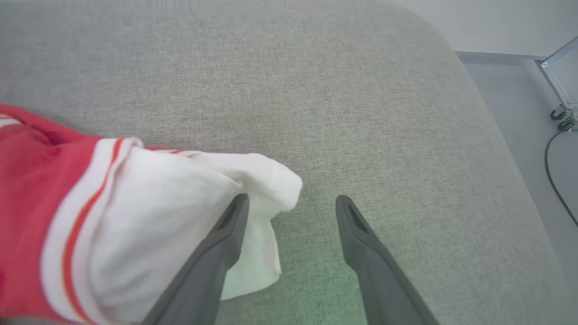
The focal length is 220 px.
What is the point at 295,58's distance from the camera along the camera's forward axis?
19.1cm

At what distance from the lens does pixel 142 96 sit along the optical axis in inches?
5.88

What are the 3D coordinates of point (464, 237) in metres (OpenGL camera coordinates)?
(0.125, -0.042, -0.157)

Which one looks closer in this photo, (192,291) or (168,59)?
(192,291)

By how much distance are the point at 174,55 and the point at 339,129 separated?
0.14 metres

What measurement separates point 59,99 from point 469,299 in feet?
0.98

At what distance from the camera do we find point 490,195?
0.18m

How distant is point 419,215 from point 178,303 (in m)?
0.15

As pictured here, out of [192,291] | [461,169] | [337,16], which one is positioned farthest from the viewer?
[337,16]

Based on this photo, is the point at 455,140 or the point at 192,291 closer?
the point at 192,291

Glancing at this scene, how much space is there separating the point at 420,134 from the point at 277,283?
6.36 inches

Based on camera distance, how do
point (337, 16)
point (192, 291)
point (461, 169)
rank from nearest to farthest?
1. point (192, 291)
2. point (461, 169)
3. point (337, 16)

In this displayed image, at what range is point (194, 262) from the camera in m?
0.07

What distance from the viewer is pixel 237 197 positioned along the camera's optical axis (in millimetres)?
103

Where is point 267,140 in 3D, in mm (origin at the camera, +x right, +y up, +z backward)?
(-16, 27, -154)

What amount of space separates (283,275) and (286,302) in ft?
0.05

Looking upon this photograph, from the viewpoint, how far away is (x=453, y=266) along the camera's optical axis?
14.8 centimetres

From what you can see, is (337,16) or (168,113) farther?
(337,16)

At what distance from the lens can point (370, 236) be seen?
82mm

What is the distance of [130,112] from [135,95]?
0.01 meters

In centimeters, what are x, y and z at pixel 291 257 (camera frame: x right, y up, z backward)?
(0.1, -4.6, -12.9)

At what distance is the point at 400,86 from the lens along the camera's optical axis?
0.20 meters

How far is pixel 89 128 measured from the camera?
134mm
